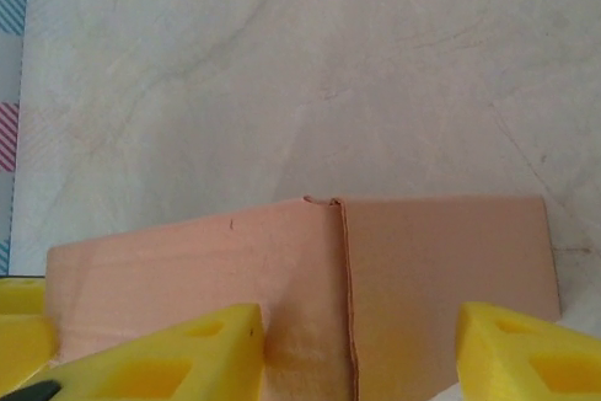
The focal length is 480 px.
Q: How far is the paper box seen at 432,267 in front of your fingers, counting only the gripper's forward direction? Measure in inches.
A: 0.5
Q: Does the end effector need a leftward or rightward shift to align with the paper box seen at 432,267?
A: right
